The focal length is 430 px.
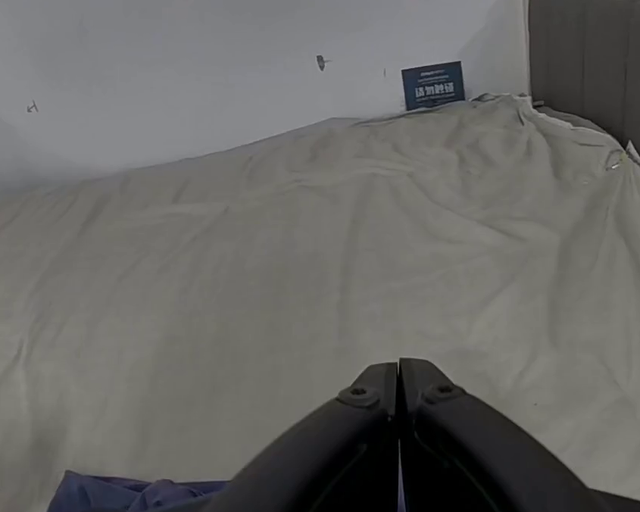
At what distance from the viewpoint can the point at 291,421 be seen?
425 millimetres

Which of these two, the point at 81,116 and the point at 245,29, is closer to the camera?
the point at 245,29

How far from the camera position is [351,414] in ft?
0.28

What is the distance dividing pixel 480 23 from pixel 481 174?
2.043 feet

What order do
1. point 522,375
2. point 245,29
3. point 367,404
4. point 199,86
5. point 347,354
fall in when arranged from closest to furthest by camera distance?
point 367,404 → point 522,375 → point 347,354 → point 245,29 → point 199,86

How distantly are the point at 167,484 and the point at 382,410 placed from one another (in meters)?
0.39

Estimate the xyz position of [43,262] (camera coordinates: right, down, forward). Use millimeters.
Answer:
(-586, 38, 808)

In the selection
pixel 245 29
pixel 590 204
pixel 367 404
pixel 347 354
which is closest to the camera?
pixel 367 404

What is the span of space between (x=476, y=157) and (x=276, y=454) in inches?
30.55

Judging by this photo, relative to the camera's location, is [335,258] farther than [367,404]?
Yes

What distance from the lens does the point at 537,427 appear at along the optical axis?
342 millimetres

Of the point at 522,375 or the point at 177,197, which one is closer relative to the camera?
the point at 522,375

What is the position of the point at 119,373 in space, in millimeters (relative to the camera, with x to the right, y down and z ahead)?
(-263, 158, 523)

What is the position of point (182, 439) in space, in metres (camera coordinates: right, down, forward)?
(-0.150, 0.197, 0.429)

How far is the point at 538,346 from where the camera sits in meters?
0.41

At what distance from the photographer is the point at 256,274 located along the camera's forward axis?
63.3 cm

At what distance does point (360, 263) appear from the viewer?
593 millimetres

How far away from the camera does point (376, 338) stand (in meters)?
0.48

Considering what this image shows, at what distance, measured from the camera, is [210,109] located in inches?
46.53

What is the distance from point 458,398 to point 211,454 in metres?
0.39

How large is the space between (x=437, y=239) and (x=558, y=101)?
560mm

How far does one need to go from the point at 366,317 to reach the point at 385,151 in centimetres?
47.6

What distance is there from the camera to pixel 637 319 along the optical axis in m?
0.38
